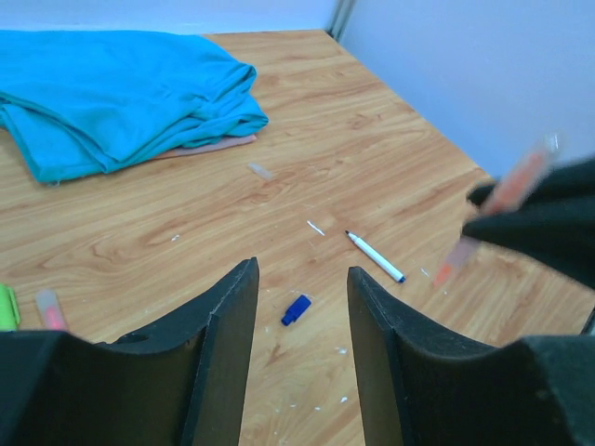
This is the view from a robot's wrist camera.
In terms of distance from the camera, does the spot at pixel (66, 169) exceed the spot at pixel (377, 241)? True or false?
=> False.
which one is more distant the spot at pixel (322, 88) or the spot at pixel (207, 72)
=> The spot at pixel (322, 88).
Is the spot at pixel (535, 304) or is the spot at pixel (361, 69) the farther one from the camera?
=> The spot at pixel (361, 69).
Quick one: depth of the spot at pixel (419, 152)?
=> 60.1 cm.
Can you estimate how far the spot at pixel (419, 152) is from the spot at pixel (66, 169)?
=> 49.7 cm.
What is the distance between the spot at pixel (377, 241) and the spot at pixel (361, 69), measured point to point?
=> 43.7 cm.
